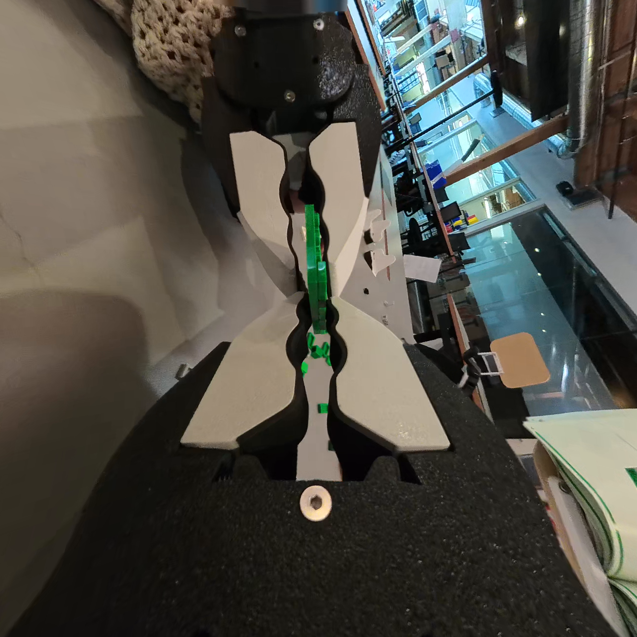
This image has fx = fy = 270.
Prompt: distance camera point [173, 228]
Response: 0.160 meters.

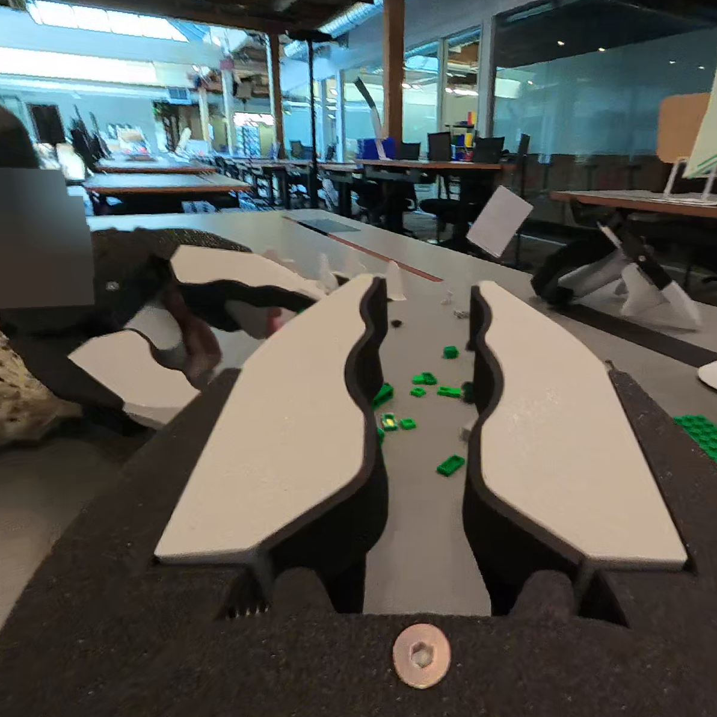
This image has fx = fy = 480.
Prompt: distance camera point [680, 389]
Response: 0.331 meters.

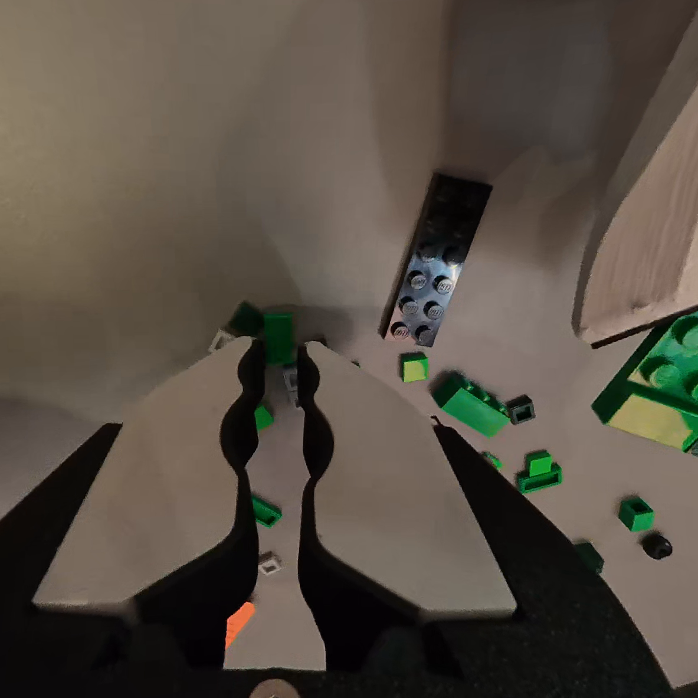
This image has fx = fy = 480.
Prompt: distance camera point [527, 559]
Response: 0.072 meters.

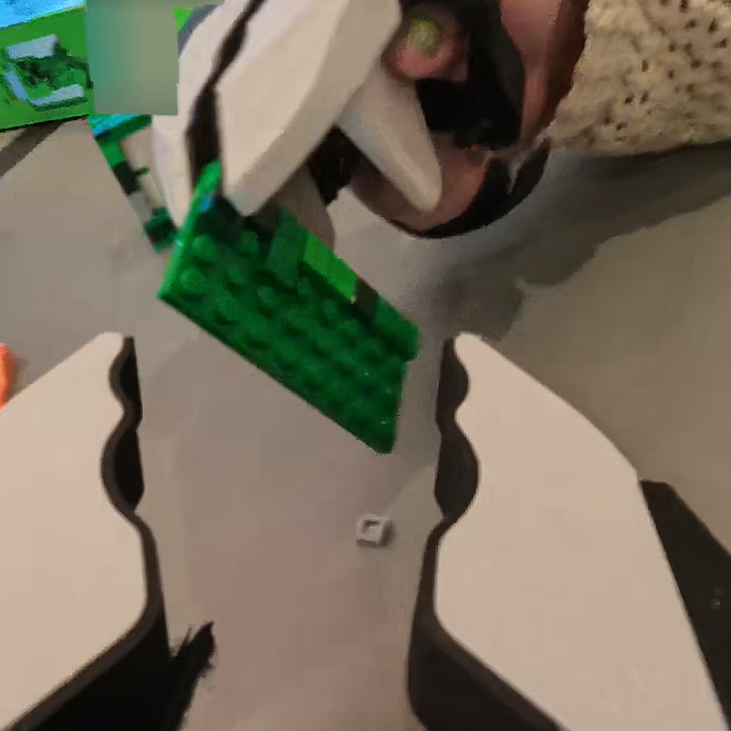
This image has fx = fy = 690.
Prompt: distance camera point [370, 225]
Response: 0.317 meters.

